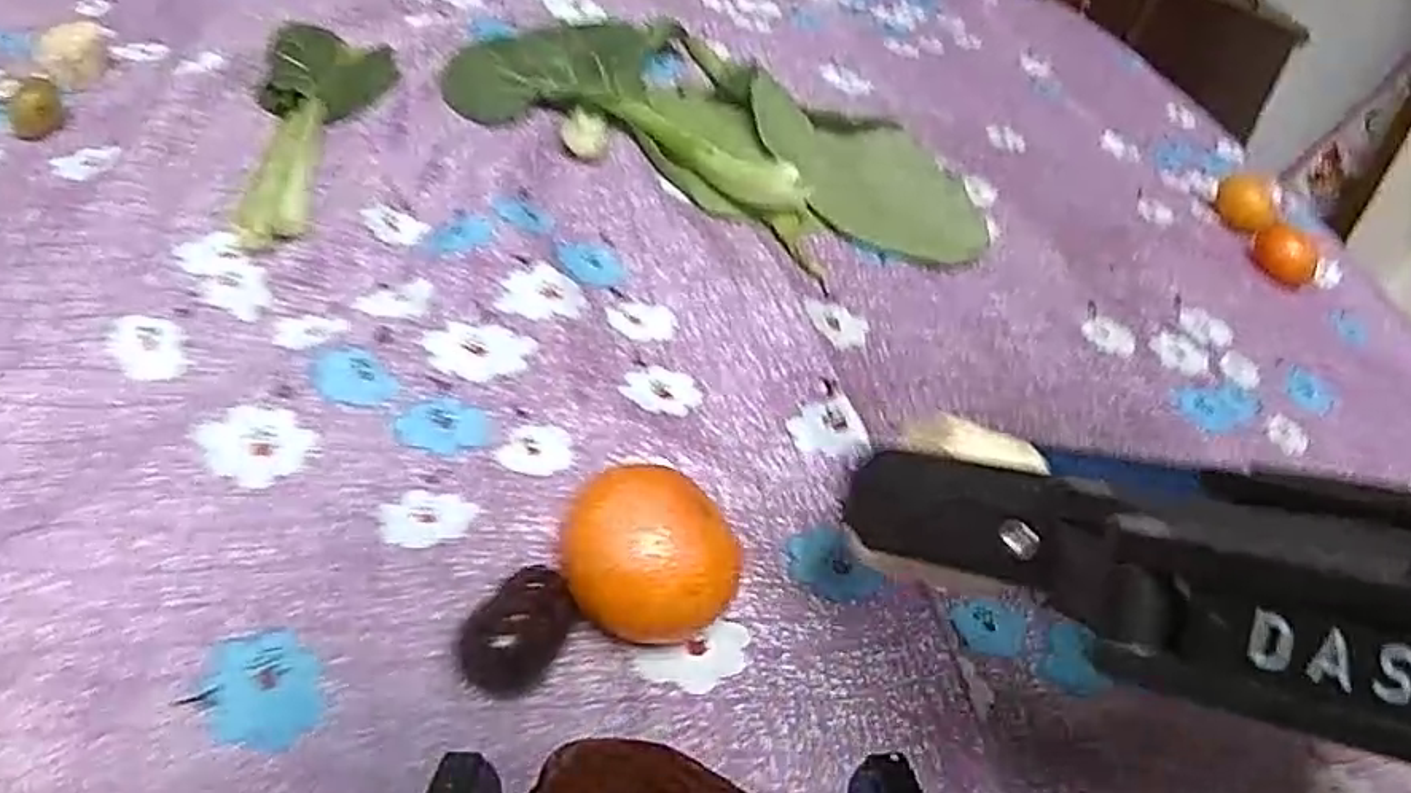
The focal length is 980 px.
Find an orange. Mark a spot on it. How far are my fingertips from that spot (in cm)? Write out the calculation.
Where the fingertips would meet: pixel (674, 779), depth ≈ 13.1 cm
Orange: pixel (648, 554), depth ≈ 17.9 cm
Ahead = object depth - fingertip depth = 17.9 - 13.1 = 4.8 cm
Right of the fingertips ≈ -0.5 cm
Down from the fingertips ≈ -2.9 cm
Straight-line distance = sqrt(ahead^2 + right^2 + down^2) = sqrt(4.8^2 + (-0.5)^2 + (-2.9)^2) = 5.6 cm
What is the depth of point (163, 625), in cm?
17.7
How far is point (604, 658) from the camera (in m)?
0.20
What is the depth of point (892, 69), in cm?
46.1
